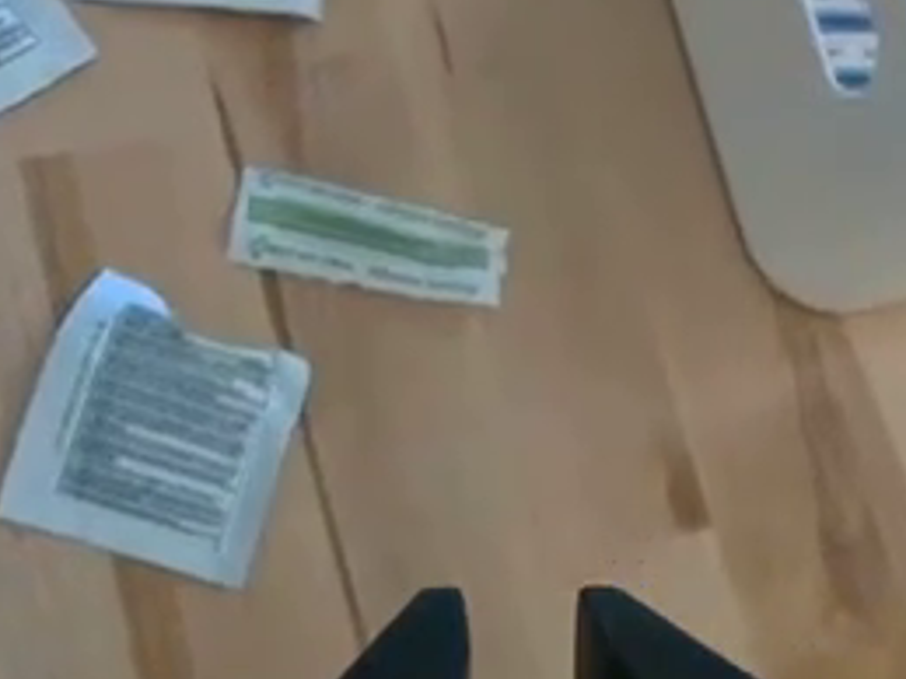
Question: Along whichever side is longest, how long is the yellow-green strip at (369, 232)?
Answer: 6.2 centimetres

